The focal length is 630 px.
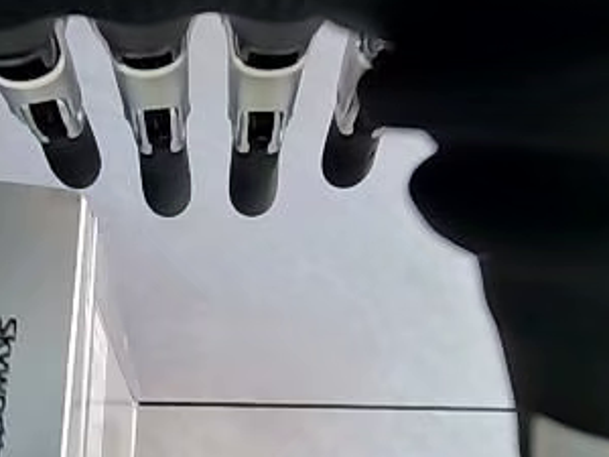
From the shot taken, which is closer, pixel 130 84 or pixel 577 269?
pixel 577 269

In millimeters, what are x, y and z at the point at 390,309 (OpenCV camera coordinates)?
(108, 104, 813)

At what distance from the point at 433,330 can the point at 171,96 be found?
27.86 inches

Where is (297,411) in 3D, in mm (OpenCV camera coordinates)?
(-8, 222, 753)

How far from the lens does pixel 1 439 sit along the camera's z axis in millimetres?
239

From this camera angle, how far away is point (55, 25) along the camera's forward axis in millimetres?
114

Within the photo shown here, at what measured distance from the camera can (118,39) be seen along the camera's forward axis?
0.119 m

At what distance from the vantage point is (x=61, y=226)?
0.284m

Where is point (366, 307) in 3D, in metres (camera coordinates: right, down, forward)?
(0.078, 0.102, 0.809)

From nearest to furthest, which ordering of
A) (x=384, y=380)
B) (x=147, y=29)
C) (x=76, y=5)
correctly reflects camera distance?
1. (x=76, y=5)
2. (x=147, y=29)
3. (x=384, y=380)

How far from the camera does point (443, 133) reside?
0.224ft

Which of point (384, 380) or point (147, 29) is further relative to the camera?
point (384, 380)

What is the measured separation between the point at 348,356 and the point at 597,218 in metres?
0.746

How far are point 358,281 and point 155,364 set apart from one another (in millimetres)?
277

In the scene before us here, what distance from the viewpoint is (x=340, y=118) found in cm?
15.6

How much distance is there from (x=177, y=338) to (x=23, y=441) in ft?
1.667

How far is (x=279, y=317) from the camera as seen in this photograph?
785mm

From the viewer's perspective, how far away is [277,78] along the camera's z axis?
14.1 centimetres

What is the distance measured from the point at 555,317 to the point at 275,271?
739 millimetres

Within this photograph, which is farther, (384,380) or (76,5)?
(384,380)

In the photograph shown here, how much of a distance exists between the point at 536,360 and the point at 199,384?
701 millimetres

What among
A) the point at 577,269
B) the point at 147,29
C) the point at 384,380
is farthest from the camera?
the point at 384,380

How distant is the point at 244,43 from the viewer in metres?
0.128
